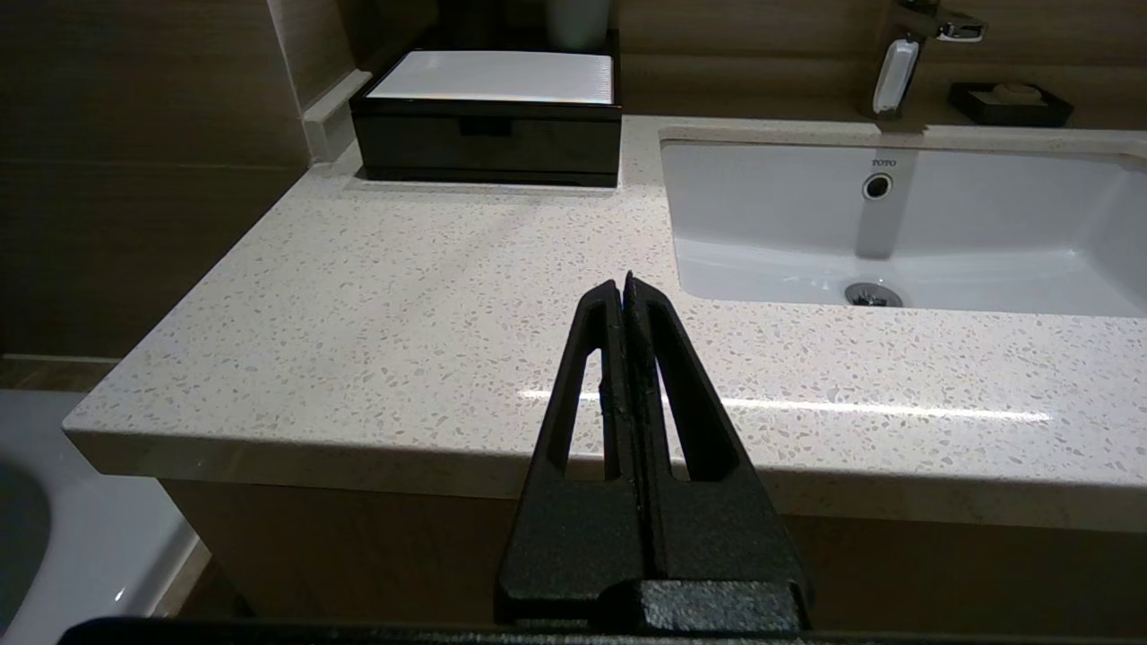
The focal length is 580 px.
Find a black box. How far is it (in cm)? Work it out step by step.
Position in the image: (499, 141)
Edge pixels: (353, 121), (621, 108)
Size in the image = sqrt((621 - 353)**2 + (121 - 108)**2) = 268 px
Real size ~ 21.2 cm
Depth = focal length * real size / size in the image = 580 * 21.2 / 268 = 45.9 cm
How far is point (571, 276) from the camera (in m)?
0.390
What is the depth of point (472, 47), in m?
0.571
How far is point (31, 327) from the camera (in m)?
0.681
